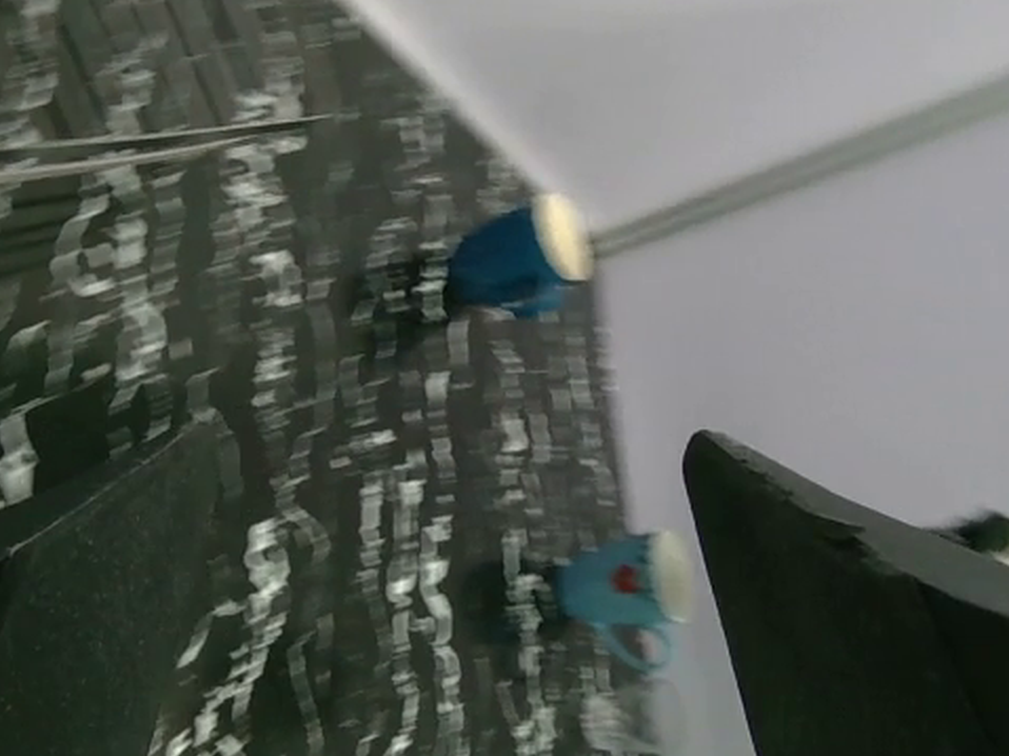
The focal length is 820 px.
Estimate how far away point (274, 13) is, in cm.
65.9
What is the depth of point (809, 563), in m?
0.101
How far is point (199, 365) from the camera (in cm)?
48.9
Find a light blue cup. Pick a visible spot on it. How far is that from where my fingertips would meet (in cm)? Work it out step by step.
Where the fingertips would meet: at (451, 455), depth ≈ 14.9 cm
Light blue cup: at (635, 582), depth ≈ 72.2 cm
Forward = object depth - fingertip depth = 72.2 - 14.9 = 57.3 cm
Right of the fingertips ≈ 15.4 cm
Down from the fingertips ≈ 18.6 cm
Total distance = √(forward² + right² + down²) = √(57.3² + 15.4² + 18.6²) = 62.2 cm
